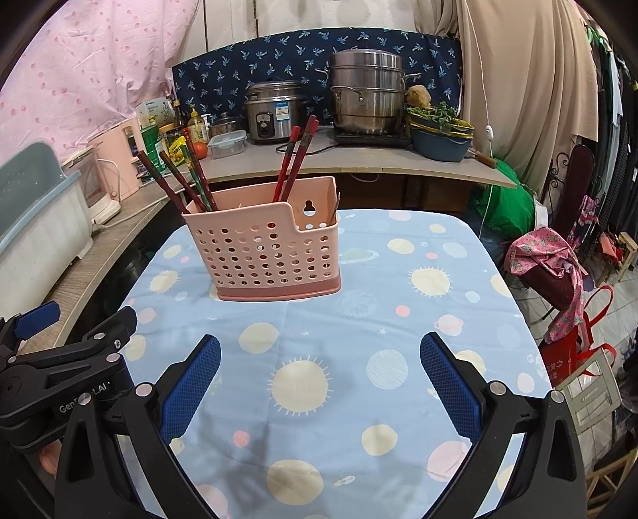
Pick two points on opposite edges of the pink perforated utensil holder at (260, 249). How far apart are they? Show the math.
Actual size ≈ 16.0 cm
Opposite edges: (258, 184), (270, 300)
Size in the image = √((270 - 258)² + (300 - 184)²) = 117 px
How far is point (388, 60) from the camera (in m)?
0.576
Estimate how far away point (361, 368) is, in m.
0.258
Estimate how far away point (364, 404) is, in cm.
22.6
